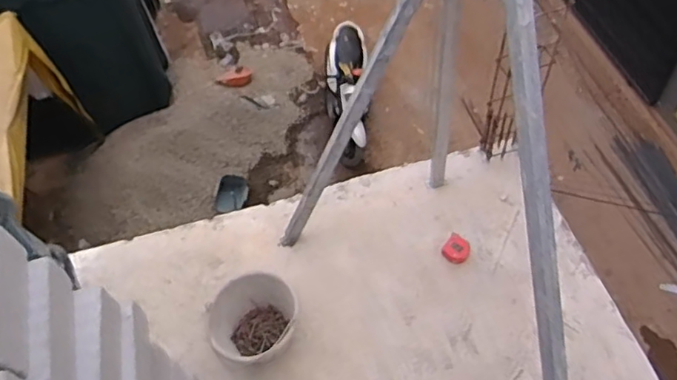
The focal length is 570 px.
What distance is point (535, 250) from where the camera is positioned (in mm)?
1074

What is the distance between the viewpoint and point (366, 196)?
1.93m

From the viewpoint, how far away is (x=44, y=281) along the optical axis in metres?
0.83

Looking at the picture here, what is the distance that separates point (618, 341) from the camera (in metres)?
1.57

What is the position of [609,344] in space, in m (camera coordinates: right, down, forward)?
(0.747, 0.427, 1.576)

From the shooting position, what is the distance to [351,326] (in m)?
1.66

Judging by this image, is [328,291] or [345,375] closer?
[345,375]

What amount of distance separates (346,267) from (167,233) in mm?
615

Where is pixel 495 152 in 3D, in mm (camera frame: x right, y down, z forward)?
(551, -131, 2004)

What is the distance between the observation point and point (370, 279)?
174.8 centimetres

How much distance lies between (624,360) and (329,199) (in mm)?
997

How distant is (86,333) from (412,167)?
52.47 inches

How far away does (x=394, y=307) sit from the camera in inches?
66.35

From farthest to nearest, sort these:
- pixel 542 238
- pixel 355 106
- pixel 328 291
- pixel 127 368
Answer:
pixel 328 291 > pixel 355 106 > pixel 542 238 > pixel 127 368

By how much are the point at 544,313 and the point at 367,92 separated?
651mm

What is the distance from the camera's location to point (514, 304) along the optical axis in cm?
165.8

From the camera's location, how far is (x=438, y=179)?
6.171ft

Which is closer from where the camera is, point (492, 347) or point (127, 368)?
point (127, 368)

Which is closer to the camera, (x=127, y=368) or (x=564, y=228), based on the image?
(x=127, y=368)

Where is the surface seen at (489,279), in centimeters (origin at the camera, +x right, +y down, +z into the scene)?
(45.9, 27.3, 173.7)

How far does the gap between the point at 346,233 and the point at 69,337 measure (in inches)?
43.30

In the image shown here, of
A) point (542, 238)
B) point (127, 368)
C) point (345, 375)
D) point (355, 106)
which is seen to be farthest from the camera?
point (345, 375)

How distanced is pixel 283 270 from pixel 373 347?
375mm
